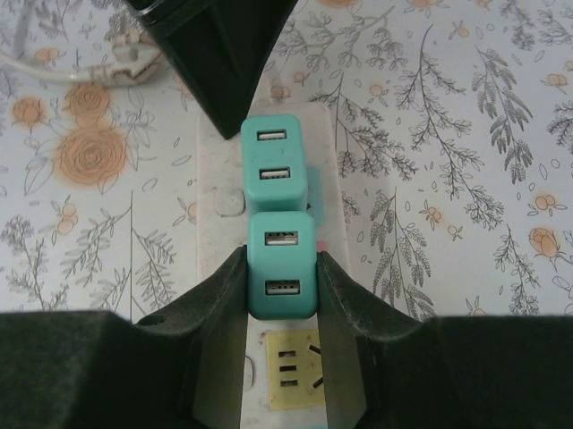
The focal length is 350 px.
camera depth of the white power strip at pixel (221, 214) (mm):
183
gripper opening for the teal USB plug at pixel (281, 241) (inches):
1.0
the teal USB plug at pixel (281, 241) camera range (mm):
132
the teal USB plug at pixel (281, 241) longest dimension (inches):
1.5
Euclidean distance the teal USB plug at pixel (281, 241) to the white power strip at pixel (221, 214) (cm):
6.2
